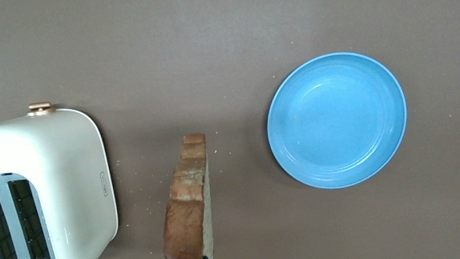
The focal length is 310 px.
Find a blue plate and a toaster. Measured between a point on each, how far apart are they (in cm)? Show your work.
Blue plate: pixel (337, 115), depth ≈ 46.2 cm
Toaster: pixel (30, 184), depth ≈ 34.5 cm
Gap across the image ≈ 40.4 cm
Depth gap = 46.2 - 34.5 = 11.7 cm
Straight-line distance = √(gap across the image² + depth gap²) = √(40.4² + 11.7²) = 42.1 cm
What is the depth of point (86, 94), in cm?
47.7
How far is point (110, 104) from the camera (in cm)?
48.0
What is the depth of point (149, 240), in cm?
53.8
